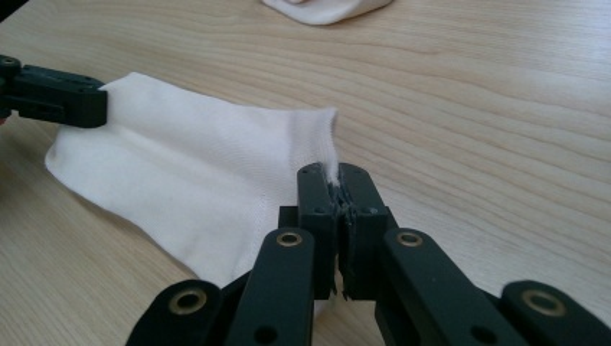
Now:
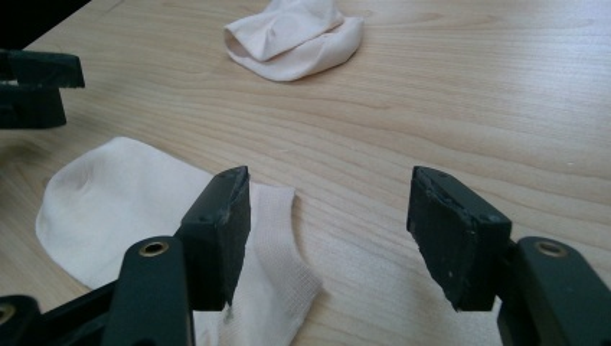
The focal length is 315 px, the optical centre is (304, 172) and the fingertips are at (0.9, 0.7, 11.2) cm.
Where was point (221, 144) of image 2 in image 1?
[254, 90]
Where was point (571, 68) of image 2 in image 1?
out of view
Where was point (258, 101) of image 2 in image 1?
[292, 46]
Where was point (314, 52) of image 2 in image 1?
out of view
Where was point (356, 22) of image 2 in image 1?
out of view
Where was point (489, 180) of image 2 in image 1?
[552, 130]
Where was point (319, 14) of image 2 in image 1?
out of view
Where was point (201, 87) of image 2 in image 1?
[229, 31]
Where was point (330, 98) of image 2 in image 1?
[372, 43]
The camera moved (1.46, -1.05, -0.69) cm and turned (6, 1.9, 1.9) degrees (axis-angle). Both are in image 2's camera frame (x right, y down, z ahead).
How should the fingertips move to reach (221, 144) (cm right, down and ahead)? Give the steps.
Same point in image 1: (254, 90)
Lens distortion: small
Corrected for the turn = (254, 90) rotated by (-6, -1.9, -1.9) degrees = (242, 126)
Parallax in x = 242 - 221 = 21 px
Pixels from centre = 242 - 304 = -62 px
Depth = (focal length * move right - pixels from centre * move ahead) / parallax = (315 * 1.46 - (-62) * (-0.69)) / 21 = (459.9 - 42.78) / 21 = 417.12 / 21 = 19.9 cm
Right of the camera = (x - centre x) * depth / focal length = (221 - 304) * 19.9 / 315 = -5.2 cm
Down from the camera = (y - centre y) * depth / focal length = (144 - 172) * 19.9 / 315 = -1.8 cm
From the fingertips = (right, down, depth) - fingertips = (-5.2, -1.8, 19.9) - (0.9, 0.7, 11.2) = (-6.1, -2.5, 8.7) cm
If I closed now, would that point be between the fingertips? no
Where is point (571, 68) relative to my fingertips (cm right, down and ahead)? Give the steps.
Same point in image 1: out of view, so can't triangulate
Depth: about 16.4 cm
Right of the camera: about 14.1 cm
Down from the camera: about -5.5 cm
From the fingertips = (right, down, depth) - fingertips = (14.1, -5.5, 16.4) - (0.9, 0.7, 11.2) = (13.2, -6.2, 5.2) cm
If I closed now, would that point be between the fingertips? no
